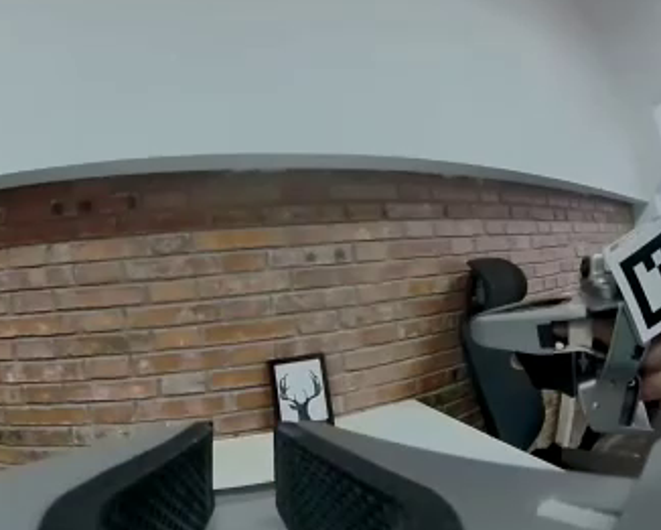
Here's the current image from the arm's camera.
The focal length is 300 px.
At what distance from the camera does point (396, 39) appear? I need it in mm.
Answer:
848 mm
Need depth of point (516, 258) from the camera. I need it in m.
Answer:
1.18 m
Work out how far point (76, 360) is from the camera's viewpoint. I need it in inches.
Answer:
21 in
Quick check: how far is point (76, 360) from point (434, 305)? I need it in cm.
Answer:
103 cm
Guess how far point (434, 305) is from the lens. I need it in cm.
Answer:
98 cm
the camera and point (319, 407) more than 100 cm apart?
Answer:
No
